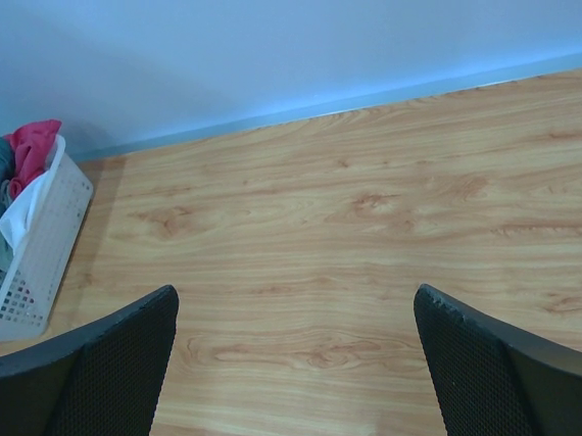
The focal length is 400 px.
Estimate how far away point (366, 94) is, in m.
0.557
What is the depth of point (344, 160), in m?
0.530
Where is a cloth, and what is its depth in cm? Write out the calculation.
Pixel: (14, 224)
Edge pixels: (5, 240), (42, 174)
Size in pixels = sqrt((42 - 5)^2 + (240 - 174)^2) = 76 px
Physical size ≈ 11.0 cm
Distance from the camera = focal length * physical size / size in pixels = 400 * 11.0 / 76 = 57.9 cm
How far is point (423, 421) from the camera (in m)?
0.378
